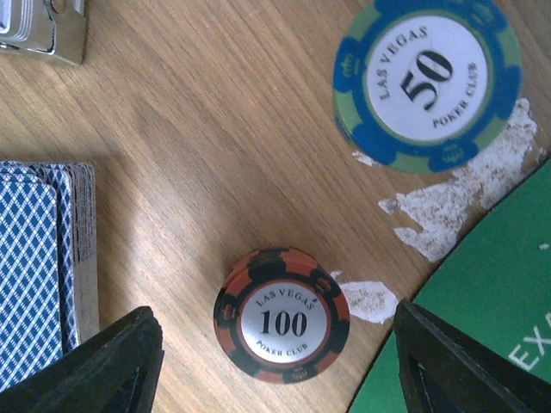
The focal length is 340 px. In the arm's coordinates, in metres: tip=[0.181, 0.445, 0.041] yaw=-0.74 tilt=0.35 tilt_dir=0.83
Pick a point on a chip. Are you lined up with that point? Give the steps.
Chip: pixel (427, 79)
Where the gripper would land: (278, 315)
Error right in the image ≈ 0.032 m
Error up in the image ≈ 0.062 m
Image right, in the arm's axes = (cos(yaw), sin(yaw)) = (cos(-0.74), sin(-0.74)) = (0.738, -0.674)
Image up, in the arm's axes = (-sin(yaw), cos(yaw)) = (0.674, 0.738)
Move = error right * image right + error up * image up = 0.032 * (0.738, -0.674) + 0.062 * (0.674, 0.738) = (0.065, 0.024) m
Target = tip + move = (0.181, 0.445) + (0.065, 0.024) = (0.246, 0.469) m
Length of the move = sqrt(0.065^2 + 0.024^2) = 0.069 m
Lined up (within 0.02 m)? 0.069 >= 0.02, so no
